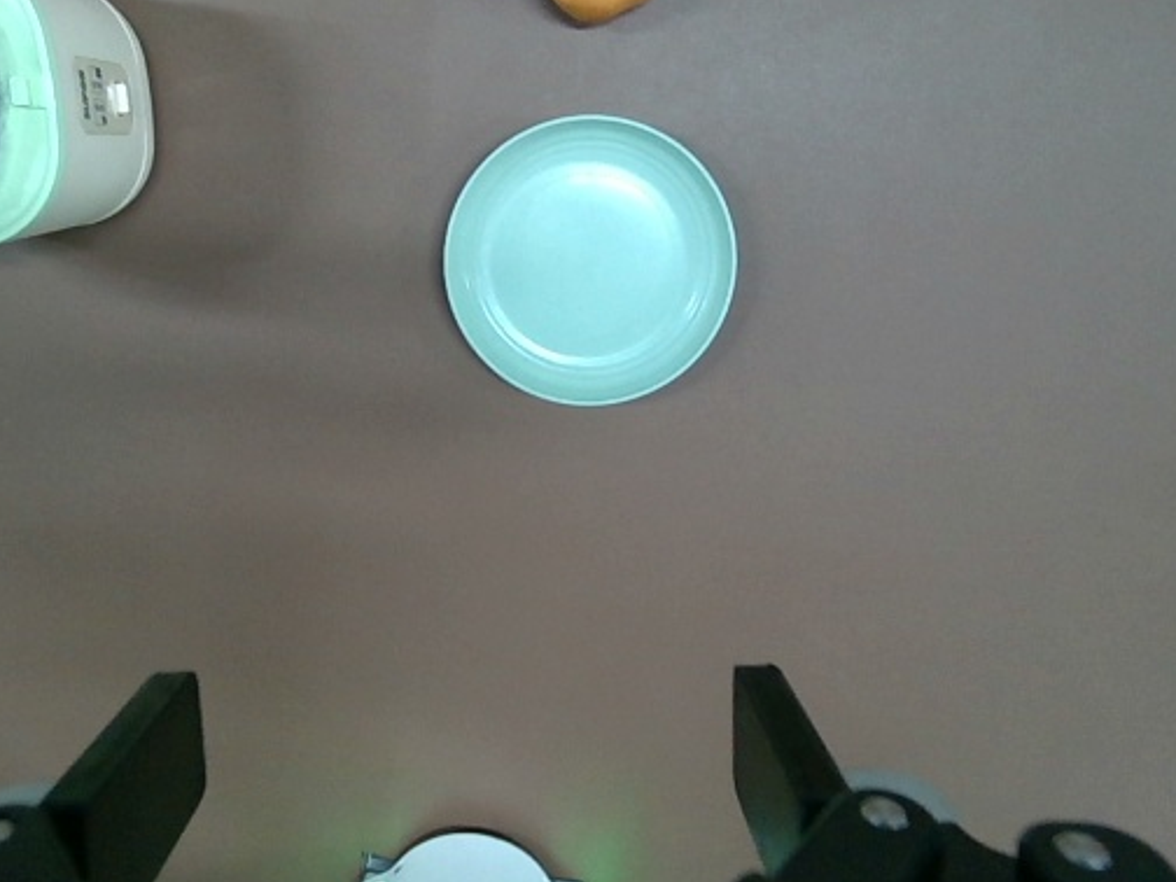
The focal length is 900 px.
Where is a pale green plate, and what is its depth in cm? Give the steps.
Position in the image: (593, 232)
Endpoints: (555, 401), (625, 120)
Size in pixels = √((625 − 555)² + (401 − 120)²) = 290 px
Actual size ≈ 19.8 cm
Depth = focal length × actual size / size in pixels = 900 × 19.8 / 290 = 61.4 cm
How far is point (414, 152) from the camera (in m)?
0.622
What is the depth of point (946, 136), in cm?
60.9
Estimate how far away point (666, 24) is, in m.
0.599
